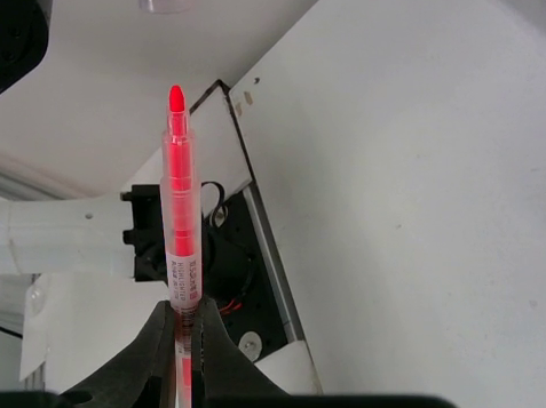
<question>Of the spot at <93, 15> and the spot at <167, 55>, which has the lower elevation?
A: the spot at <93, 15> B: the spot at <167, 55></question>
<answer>B</answer>
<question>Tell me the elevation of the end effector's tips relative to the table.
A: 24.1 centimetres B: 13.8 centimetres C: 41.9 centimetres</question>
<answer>A</answer>
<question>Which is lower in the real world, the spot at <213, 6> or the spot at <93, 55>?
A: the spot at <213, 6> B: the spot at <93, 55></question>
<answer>A</answer>
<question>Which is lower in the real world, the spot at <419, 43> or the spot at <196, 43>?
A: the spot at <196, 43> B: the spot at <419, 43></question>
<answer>B</answer>
